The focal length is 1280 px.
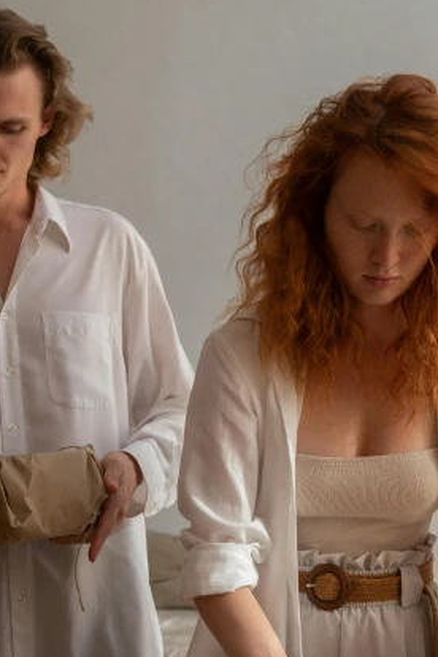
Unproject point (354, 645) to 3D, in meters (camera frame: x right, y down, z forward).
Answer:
(0.19, 0.44, 1.78)

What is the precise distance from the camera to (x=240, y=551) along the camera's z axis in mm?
1695

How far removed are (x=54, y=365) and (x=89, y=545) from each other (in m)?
0.32

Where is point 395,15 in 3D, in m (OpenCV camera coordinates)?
(0.62, -1.10, 4.53)

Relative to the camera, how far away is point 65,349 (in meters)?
2.25

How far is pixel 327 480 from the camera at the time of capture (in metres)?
1.78

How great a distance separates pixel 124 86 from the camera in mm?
4550

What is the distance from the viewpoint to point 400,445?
1.81 meters

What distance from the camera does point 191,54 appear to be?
4.53 metres

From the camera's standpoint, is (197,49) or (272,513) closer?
(272,513)

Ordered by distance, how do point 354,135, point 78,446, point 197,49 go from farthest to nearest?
1. point 197,49
2. point 78,446
3. point 354,135

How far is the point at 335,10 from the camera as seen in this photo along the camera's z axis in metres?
4.52

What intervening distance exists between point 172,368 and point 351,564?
26.8 inches

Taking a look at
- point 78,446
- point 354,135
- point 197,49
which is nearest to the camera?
point 354,135

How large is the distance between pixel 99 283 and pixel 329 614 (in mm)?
818

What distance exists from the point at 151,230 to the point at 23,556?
2.51m

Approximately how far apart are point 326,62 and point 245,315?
9.24ft

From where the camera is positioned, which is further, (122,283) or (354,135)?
(122,283)

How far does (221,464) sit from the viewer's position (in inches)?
69.9

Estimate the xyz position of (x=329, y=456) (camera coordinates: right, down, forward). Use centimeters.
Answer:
(16, 18, 180)

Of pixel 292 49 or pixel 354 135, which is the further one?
pixel 292 49

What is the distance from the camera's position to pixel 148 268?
2411 mm

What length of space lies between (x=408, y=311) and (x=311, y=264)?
0.16 m
